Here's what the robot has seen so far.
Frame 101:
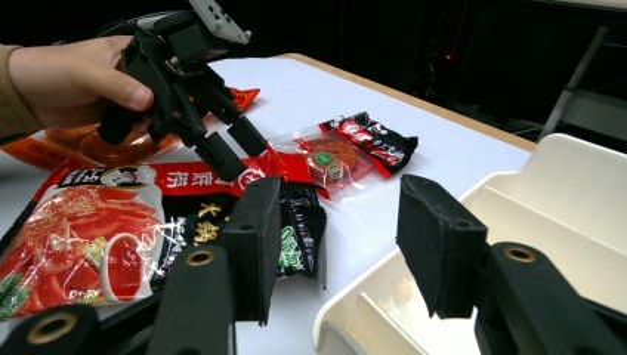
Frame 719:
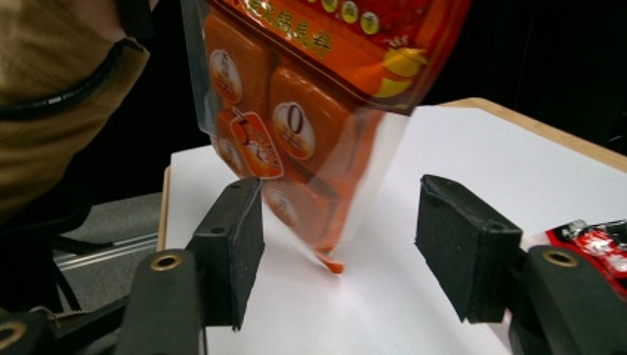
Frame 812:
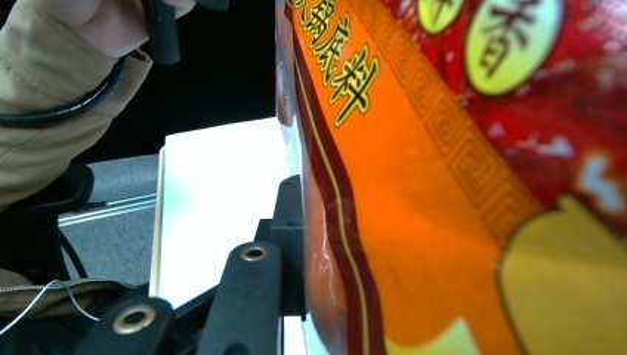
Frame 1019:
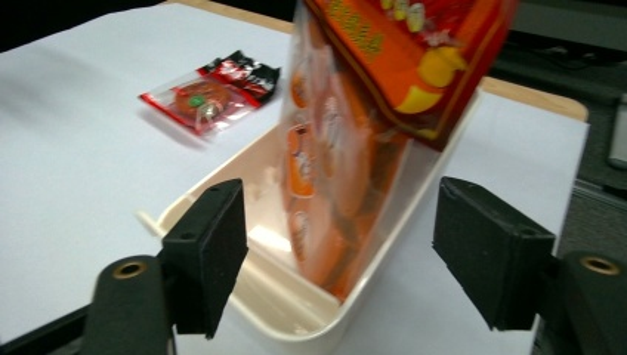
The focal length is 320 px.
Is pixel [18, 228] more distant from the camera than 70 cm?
No
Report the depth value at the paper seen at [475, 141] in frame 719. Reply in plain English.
The camera is separated from the paper seen at [475, 141] in frame 719 by 45.4 cm.
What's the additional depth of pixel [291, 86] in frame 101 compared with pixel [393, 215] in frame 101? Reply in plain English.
With pixel [393, 215] in frame 101 set to zero depth, pixel [291, 86] in frame 101 sits at 23.9 cm.
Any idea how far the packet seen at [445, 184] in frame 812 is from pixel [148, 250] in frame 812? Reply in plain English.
Measured point to point, the packet seen at [445, 184] in frame 812 and pixel [148, 250] in frame 812 are 128.3 cm apart.
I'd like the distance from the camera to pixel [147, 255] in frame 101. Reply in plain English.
In camera coordinates, pixel [147, 255] in frame 101 has a depth of 21.1 cm.
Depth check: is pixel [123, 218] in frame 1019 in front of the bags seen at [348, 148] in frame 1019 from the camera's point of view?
No
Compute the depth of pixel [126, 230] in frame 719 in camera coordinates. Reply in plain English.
The camera's distance to pixel [126, 230] in frame 719 comes out to 134.2 cm.
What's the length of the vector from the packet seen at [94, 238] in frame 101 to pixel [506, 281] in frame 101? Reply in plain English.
From the packet seen at [94, 238] in frame 101 to pixel [506, 281] in frame 101 it is 23.5 cm.
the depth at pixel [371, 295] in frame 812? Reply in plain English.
The range from the camera to pixel [371, 295] in frame 812 is 6.3 cm.
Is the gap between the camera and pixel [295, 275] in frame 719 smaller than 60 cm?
Yes
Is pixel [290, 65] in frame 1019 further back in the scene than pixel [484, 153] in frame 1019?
No
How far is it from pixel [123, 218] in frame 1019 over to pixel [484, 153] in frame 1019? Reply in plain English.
From pixel [123, 218] in frame 1019 to pixel [484, 153] in frame 1019 it is 35.8 cm.
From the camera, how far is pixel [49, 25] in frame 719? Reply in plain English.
The estimated depth of pixel [49, 25] in frame 719 from the camera is 25.0 cm.
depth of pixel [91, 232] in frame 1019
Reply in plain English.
Seen from the camera, pixel [91, 232] in frame 1019 lies at a depth of 27.7 cm.
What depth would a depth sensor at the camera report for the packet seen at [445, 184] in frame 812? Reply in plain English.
The packet seen at [445, 184] in frame 812 has a depth from the camera of 5.6 cm.
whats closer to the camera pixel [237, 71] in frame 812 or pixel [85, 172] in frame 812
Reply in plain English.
Comparing how far pixel [237, 71] in frame 812 and pixel [85, 172] in frame 812 are from the camera, the nearer is pixel [85, 172] in frame 812.
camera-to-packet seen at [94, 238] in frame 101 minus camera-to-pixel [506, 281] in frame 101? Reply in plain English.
Measured from the camera, the packet seen at [94, 238] in frame 101 sits behind pixel [506, 281] in frame 101 by 15.0 cm.
